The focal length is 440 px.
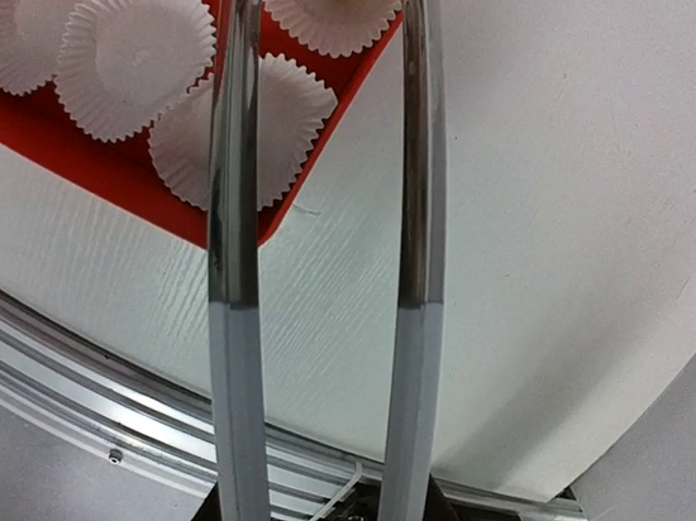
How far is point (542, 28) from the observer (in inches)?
7.69

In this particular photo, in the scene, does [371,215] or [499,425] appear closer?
[371,215]

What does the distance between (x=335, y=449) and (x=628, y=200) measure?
0.895ft

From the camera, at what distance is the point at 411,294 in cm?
5.8

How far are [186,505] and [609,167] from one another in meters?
0.408

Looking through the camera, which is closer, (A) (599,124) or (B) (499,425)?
(A) (599,124)

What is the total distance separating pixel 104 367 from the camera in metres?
0.251

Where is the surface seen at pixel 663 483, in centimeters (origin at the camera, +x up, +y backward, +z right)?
(-22.4, -31.9, 32.0)

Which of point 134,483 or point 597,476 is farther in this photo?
point 597,476

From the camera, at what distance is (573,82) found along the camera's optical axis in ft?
0.686

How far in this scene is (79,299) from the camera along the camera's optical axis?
0.235 m

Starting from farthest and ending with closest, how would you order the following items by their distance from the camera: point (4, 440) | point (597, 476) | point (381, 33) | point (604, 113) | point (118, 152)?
point (597, 476)
point (4, 440)
point (604, 113)
point (118, 152)
point (381, 33)

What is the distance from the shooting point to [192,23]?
0.163 metres

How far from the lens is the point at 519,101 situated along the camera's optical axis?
212 mm

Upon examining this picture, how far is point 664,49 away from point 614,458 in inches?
14.89

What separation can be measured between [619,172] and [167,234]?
27.4 centimetres

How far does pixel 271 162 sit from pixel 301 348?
0.124m

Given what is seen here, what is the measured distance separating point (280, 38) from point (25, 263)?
8.06 inches

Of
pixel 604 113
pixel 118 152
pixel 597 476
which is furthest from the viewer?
pixel 597 476

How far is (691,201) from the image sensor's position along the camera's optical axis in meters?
0.251

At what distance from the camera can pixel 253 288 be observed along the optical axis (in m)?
0.059

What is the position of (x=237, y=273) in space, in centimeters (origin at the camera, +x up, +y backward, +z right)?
(-0.2, -5.7, -1.5)

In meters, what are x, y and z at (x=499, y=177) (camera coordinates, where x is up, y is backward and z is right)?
(0.045, -0.229, 0.084)
